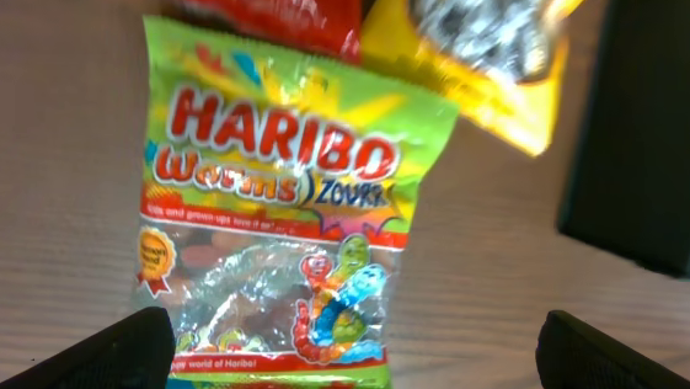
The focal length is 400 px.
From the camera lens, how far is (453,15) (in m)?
0.180

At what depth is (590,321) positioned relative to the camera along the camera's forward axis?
264mm

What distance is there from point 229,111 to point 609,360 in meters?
0.165

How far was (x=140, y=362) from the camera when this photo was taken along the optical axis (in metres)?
0.085

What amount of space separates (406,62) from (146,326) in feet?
0.504

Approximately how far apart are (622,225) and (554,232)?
4.7 cm

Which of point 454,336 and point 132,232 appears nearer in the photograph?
point 132,232

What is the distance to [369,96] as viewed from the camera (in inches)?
7.31

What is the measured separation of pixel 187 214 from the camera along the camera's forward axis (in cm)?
18.2

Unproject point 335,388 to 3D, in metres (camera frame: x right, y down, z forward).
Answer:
(-0.005, 0.101, 0.209)

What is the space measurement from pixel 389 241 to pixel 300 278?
48mm

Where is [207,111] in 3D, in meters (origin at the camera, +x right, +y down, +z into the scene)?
(-0.062, -0.037, 0.180)

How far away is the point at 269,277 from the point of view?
0.194 m

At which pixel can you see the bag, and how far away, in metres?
(282, 214), 0.192 metres

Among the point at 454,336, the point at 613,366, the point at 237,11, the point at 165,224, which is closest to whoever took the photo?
the point at 613,366

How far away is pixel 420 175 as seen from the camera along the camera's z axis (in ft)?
0.673

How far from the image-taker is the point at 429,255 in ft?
0.762

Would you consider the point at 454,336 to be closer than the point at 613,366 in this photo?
No
